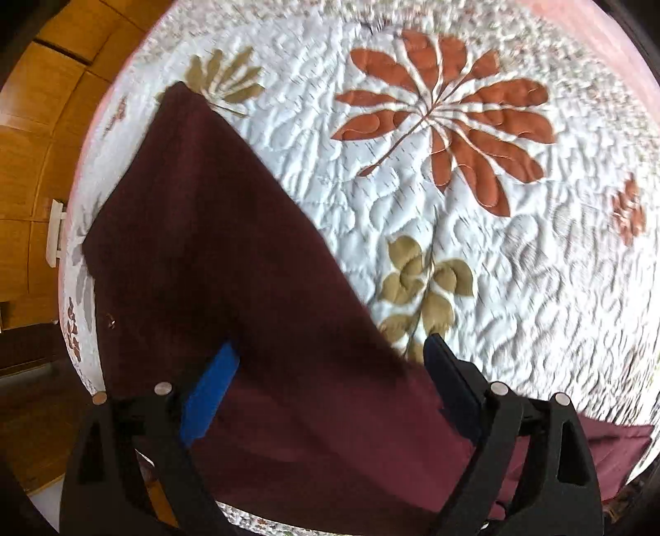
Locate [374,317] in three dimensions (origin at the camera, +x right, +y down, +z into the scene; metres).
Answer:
(0.024, 0.026, 0.140)

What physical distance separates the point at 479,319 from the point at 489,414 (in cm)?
8.0

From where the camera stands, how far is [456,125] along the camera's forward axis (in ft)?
0.408

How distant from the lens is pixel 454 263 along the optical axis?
130 millimetres

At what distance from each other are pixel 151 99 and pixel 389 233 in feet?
0.886

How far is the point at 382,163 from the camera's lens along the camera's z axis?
0.133 m

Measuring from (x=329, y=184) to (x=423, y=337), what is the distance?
10.3 cm

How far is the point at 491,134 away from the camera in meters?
0.121

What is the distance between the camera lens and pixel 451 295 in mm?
131

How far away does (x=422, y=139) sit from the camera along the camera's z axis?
129 millimetres

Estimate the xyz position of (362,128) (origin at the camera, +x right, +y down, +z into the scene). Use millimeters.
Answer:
(19, -85, 134)

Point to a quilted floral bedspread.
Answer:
[412,205]

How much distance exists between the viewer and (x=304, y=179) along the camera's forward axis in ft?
0.463

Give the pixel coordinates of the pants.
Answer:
(215, 264)

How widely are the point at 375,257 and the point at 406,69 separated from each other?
133 mm

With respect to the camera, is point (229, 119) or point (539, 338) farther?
point (229, 119)

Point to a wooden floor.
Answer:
(32, 164)

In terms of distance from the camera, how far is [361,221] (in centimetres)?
13.7

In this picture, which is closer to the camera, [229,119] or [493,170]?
[493,170]
